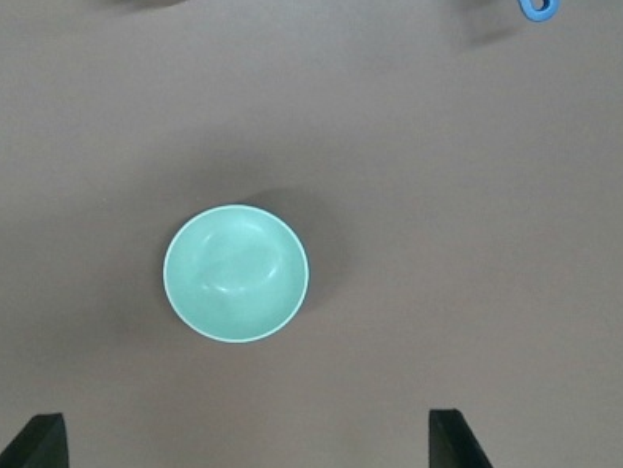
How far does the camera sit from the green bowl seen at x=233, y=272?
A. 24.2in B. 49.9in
A
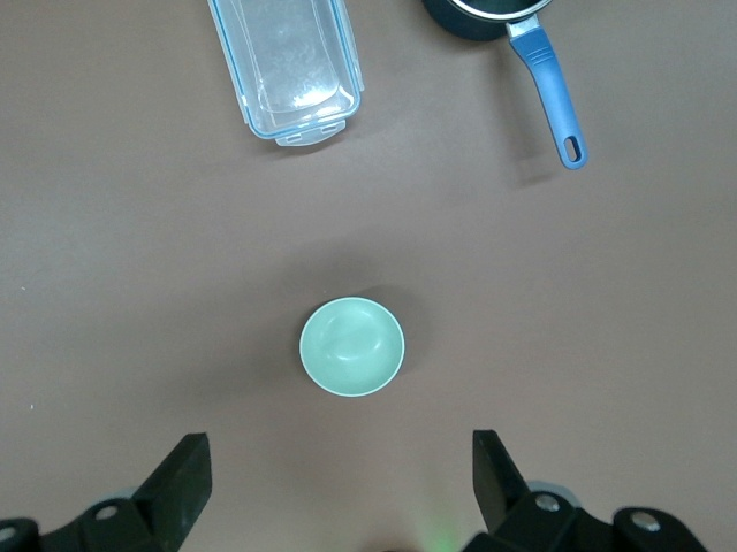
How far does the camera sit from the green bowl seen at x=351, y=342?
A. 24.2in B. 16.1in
A
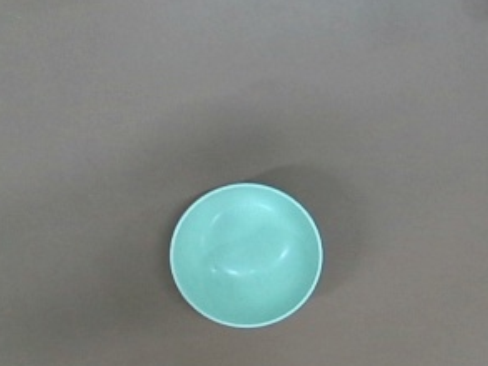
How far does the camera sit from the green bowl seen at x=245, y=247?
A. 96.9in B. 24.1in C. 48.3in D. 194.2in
B
